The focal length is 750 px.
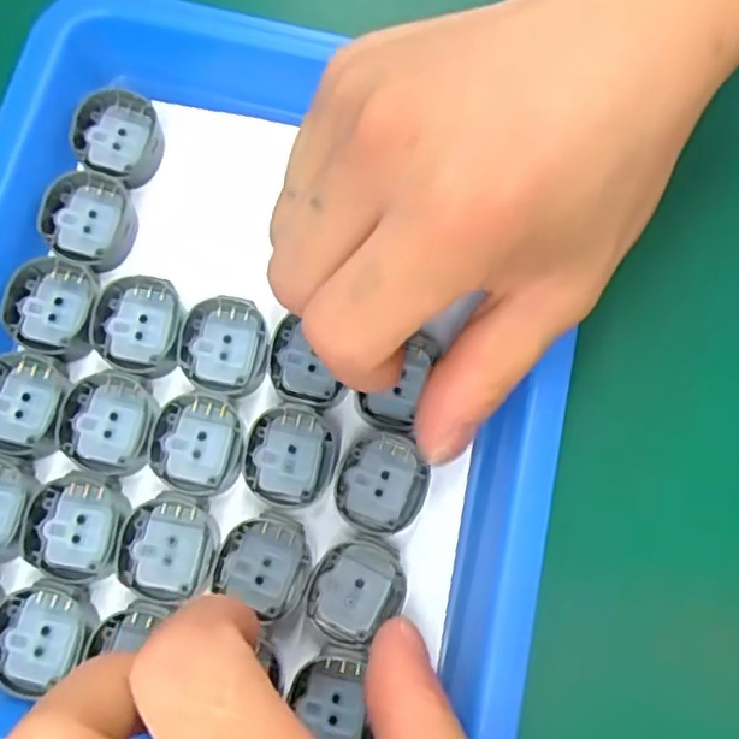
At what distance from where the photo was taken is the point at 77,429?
0.211m

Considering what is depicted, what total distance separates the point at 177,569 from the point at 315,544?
38mm

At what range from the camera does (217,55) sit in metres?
0.236

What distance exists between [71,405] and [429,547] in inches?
4.32

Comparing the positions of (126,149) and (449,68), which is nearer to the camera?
(449,68)

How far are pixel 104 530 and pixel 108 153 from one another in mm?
115

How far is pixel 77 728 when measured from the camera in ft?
0.449

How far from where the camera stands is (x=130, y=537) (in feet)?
0.671

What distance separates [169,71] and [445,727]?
0.686ft

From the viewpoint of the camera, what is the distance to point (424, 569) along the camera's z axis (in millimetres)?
213

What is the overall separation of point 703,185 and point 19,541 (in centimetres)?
23.4

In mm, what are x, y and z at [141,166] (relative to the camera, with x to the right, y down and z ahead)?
(-71, -63, 234)

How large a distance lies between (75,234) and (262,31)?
85mm

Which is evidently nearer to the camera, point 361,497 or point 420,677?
point 420,677

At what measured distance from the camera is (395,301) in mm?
157

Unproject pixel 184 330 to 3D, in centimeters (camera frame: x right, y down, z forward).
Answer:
(-5.4, -1.1, 21.9)

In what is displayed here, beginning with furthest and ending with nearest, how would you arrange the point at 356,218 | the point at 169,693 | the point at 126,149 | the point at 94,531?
1. the point at 126,149
2. the point at 94,531
3. the point at 356,218
4. the point at 169,693

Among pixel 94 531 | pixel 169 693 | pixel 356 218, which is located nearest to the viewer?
pixel 169 693

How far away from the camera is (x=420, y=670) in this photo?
17.6 centimetres

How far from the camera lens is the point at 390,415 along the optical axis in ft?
0.712

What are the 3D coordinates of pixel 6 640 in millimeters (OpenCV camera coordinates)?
(-94, 71, 195)

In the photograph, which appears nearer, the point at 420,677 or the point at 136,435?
the point at 420,677

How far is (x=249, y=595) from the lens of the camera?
20.1 centimetres
